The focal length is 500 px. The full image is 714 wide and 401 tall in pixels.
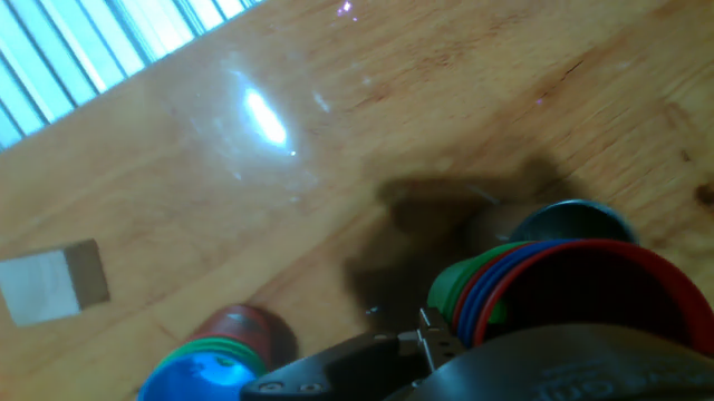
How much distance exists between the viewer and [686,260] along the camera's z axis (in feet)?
1.514

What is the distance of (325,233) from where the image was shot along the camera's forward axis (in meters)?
0.425

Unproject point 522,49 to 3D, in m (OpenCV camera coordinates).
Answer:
(0.133, -0.129, 0.425)

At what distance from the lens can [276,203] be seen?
41.8 cm

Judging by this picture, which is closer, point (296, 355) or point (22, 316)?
point (22, 316)

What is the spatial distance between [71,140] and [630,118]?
46.3 centimetres

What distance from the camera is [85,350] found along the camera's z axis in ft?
1.360

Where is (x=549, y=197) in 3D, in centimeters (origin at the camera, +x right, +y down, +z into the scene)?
(16.2, -0.4, 44.1)

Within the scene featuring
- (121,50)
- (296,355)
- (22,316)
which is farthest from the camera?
(296,355)

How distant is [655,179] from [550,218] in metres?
0.191

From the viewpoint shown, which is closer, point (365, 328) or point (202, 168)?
point (202, 168)

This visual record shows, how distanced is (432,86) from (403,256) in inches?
5.76

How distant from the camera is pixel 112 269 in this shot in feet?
1.344

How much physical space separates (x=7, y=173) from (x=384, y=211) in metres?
0.299

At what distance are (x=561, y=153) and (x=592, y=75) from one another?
2.79 inches

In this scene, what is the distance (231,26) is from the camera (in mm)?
400

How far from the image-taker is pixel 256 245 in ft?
1.377

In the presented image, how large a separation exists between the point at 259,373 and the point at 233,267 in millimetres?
126

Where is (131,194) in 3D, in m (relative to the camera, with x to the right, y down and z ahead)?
(-0.186, -0.007, 0.405)

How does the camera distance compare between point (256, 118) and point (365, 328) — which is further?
point (365, 328)

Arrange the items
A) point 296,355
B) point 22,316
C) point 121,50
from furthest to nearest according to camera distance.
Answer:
1. point 296,355
2. point 121,50
3. point 22,316

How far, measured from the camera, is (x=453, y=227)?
43.6cm

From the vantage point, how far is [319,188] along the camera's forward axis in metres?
0.420
